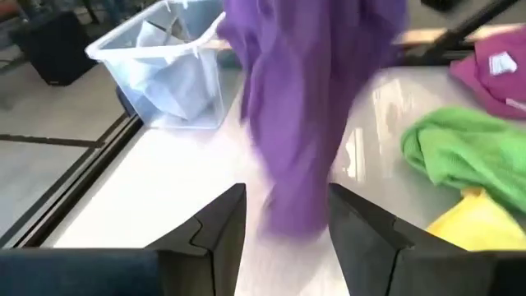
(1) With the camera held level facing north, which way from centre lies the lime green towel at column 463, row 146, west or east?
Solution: east
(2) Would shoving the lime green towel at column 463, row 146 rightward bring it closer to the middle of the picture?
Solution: no
